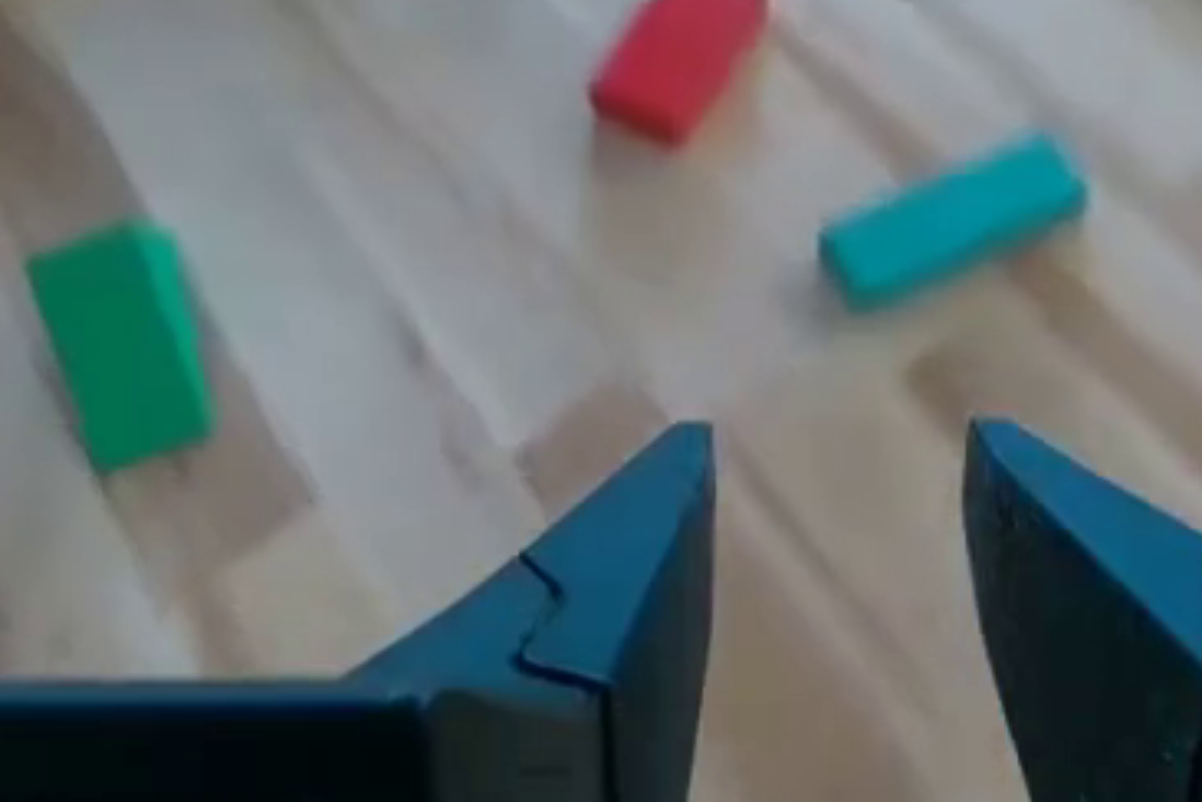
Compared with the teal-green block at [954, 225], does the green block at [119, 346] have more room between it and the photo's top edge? yes
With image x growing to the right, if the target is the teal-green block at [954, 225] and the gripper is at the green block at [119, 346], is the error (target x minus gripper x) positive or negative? positive
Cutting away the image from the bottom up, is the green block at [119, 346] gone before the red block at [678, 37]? yes
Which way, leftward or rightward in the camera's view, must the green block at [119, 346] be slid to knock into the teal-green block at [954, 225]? rightward
